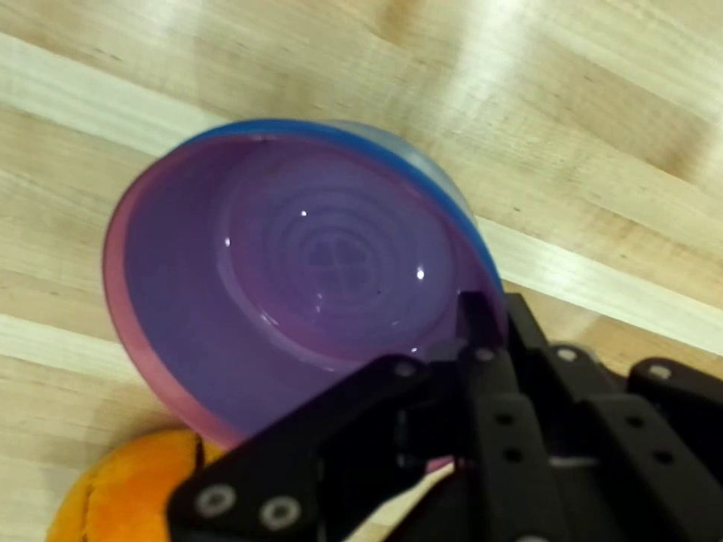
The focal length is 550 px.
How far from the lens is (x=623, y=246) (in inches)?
10.48

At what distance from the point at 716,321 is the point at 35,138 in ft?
1.12

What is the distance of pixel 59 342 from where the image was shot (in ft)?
0.93

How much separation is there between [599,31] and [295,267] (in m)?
0.15

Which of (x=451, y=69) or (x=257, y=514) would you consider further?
(x=451, y=69)

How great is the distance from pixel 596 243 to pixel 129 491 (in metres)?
0.25

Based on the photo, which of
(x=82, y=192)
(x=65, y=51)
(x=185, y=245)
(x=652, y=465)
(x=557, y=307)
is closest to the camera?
(x=652, y=465)

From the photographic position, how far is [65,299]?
26.9 centimetres

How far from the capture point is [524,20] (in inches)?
8.19

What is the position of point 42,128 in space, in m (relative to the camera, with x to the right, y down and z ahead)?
(-0.124, -0.056, 0.225)

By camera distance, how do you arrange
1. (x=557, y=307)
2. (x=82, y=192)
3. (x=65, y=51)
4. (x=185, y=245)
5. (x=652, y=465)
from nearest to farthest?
(x=652, y=465) → (x=185, y=245) → (x=65, y=51) → (x=82, y=192) → (x=557, y=307)

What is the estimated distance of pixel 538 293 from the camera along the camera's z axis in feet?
0.92

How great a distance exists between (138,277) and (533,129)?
165mm

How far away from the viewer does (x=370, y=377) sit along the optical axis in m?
0.12

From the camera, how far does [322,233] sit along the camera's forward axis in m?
0.20

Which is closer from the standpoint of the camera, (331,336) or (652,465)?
(652,465)

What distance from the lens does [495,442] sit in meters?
0.09

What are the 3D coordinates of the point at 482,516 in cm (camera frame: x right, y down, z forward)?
(1.6, 3.3, 7.3)

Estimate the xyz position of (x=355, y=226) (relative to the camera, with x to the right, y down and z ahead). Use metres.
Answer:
(-0.002, -0.016, 0.196)

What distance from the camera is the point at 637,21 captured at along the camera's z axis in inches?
8.23

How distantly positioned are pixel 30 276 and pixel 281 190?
14.5 centimetres

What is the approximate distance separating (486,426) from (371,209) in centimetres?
11.1

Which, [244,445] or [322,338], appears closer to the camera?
[244,445]
